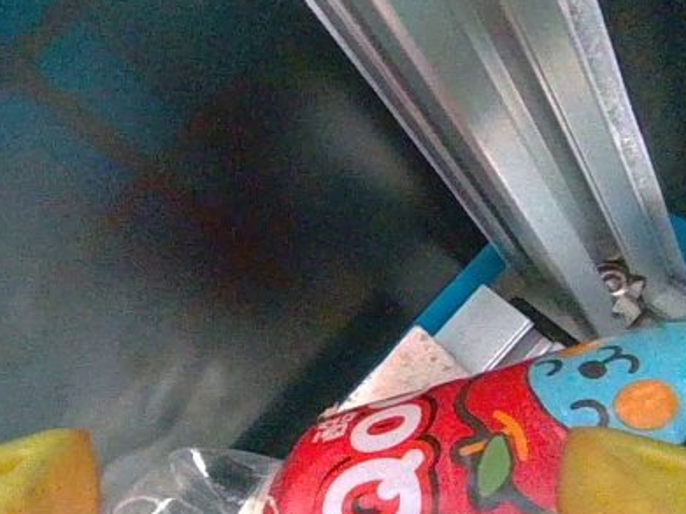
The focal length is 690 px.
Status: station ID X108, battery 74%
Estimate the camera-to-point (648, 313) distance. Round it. 19 cm
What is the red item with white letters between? It is between the two yellow gripper fingers.
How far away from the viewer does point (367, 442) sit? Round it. 12 cm
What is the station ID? X108
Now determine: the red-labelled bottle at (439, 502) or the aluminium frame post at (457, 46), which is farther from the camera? the aluminium frame post
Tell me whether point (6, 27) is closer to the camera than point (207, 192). yes
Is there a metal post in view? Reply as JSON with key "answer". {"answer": "yes"}
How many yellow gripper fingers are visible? Two fingers
